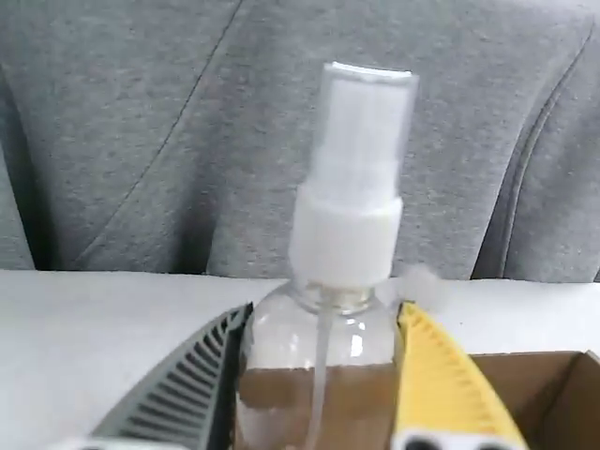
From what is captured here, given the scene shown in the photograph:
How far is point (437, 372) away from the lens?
3.45 inches

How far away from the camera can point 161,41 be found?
0.228 metres

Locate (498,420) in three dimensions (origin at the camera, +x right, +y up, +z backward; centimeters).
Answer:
(3.6, -3.5, -7.4)

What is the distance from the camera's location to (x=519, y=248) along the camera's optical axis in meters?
0.338

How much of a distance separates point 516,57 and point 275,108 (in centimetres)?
14.6

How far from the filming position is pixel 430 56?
24.6 cm

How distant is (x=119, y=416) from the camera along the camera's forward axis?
0.078m

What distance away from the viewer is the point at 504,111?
268 millimetres

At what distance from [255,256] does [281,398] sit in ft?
0.697

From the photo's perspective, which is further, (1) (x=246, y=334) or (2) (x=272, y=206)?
(2) (x=272, y=206)

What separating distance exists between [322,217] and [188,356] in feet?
0.141

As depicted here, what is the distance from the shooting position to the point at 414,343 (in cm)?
9.6

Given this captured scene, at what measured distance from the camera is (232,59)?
0.237 m

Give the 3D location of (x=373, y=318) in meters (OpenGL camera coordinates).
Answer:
(0.018, -0.021, -0.094)

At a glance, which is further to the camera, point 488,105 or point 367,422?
point 488,105

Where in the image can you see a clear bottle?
(318, 361)

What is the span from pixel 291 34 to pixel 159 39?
7.0 cm
